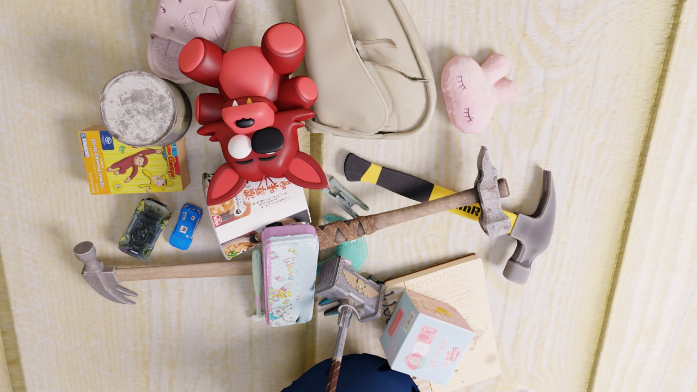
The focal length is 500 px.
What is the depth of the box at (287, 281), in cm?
70.8
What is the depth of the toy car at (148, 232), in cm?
72.7
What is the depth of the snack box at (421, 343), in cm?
73.0
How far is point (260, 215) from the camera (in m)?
0.627
